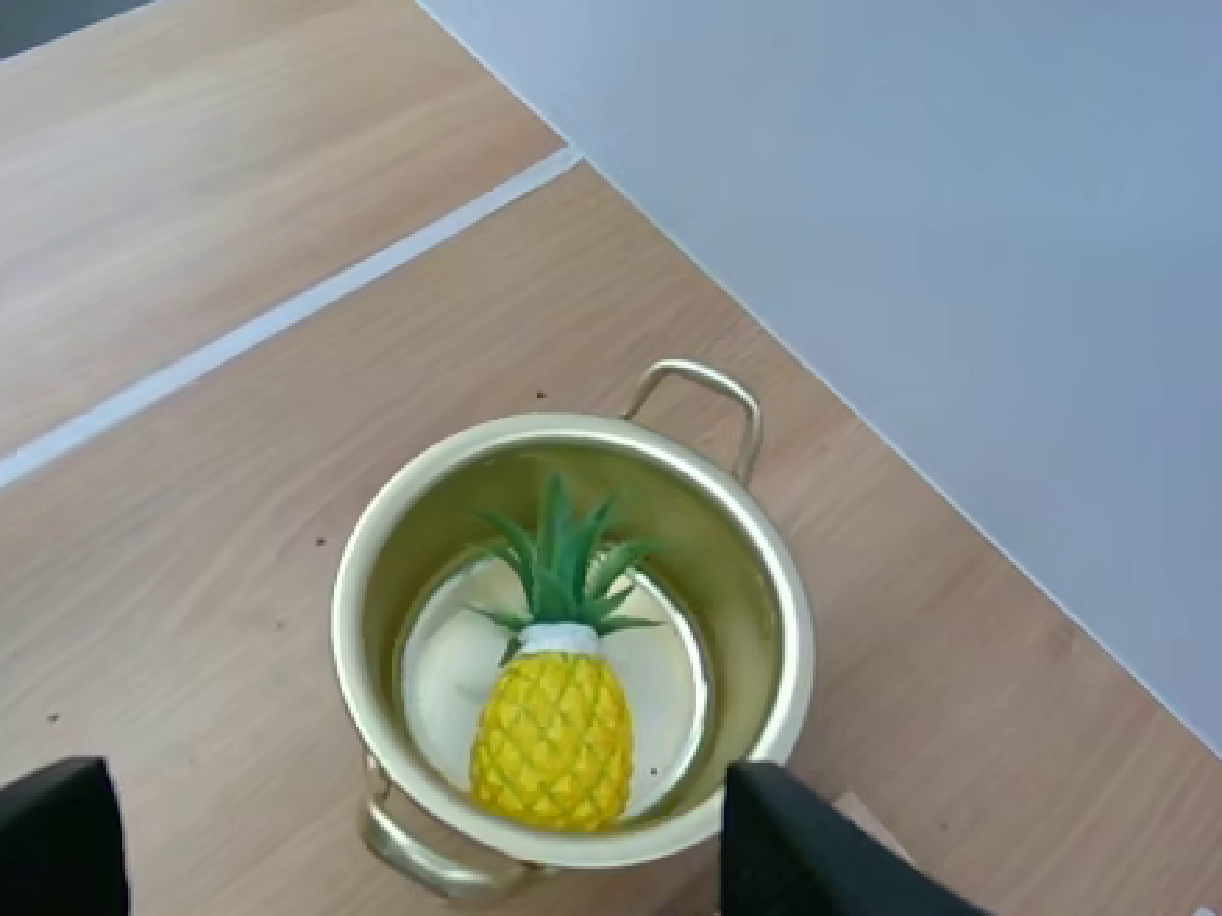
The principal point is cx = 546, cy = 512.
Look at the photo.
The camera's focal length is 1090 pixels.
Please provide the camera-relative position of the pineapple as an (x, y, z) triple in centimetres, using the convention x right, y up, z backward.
(0.2, -7.9, -35.7)
